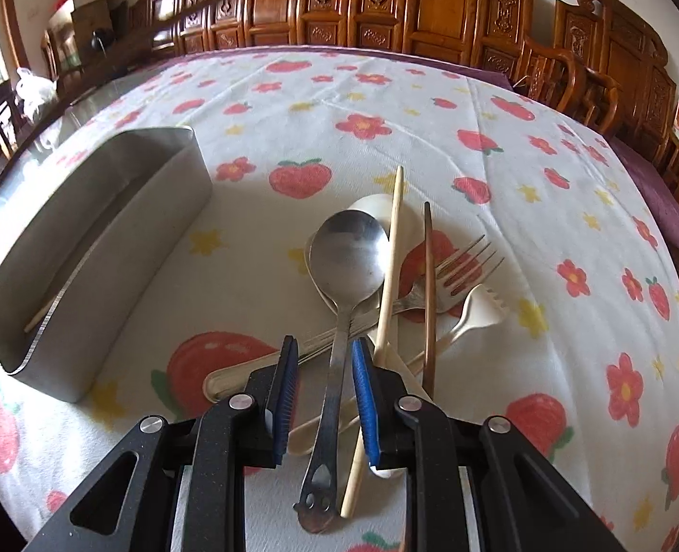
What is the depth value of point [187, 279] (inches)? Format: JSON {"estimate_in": 6.7}
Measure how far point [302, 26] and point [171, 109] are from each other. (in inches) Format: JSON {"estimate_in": 38.5}
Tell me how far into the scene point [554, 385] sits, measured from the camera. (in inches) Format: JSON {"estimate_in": 5.2}
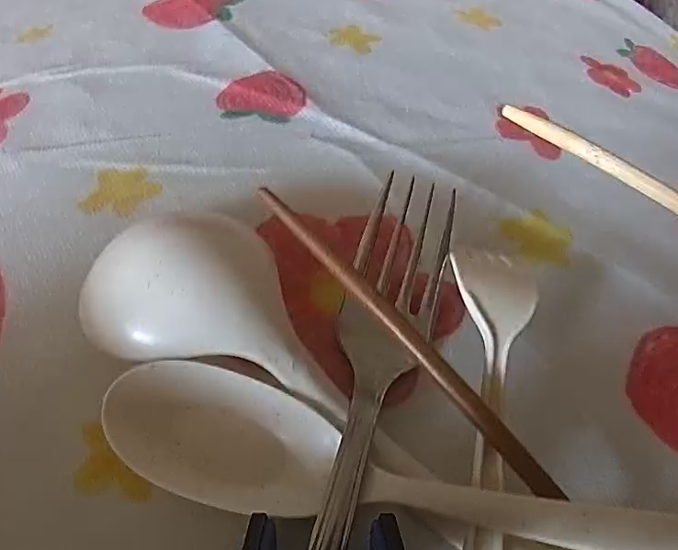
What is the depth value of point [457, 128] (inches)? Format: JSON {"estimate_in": 8.6}
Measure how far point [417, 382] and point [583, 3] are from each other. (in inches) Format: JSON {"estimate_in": 13.0}
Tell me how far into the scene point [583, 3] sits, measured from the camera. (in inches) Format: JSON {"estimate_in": 13.3}
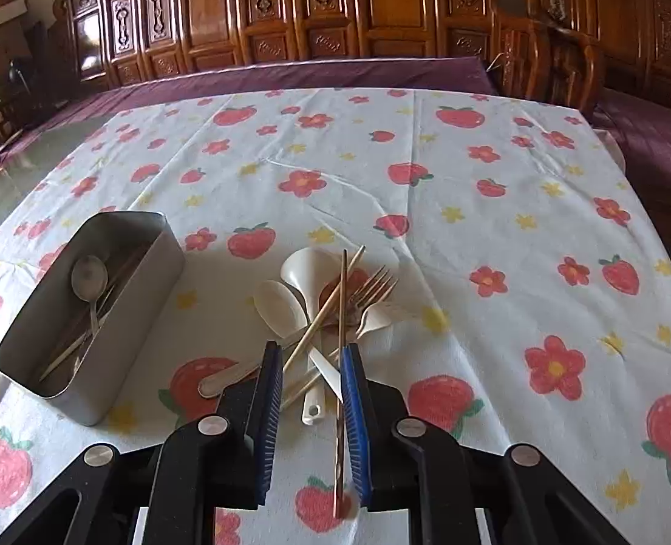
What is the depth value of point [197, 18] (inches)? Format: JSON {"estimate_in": 45.2}
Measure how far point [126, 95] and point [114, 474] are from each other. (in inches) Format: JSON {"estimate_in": 62.7}
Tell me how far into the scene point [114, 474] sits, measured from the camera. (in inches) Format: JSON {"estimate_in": 2.3}
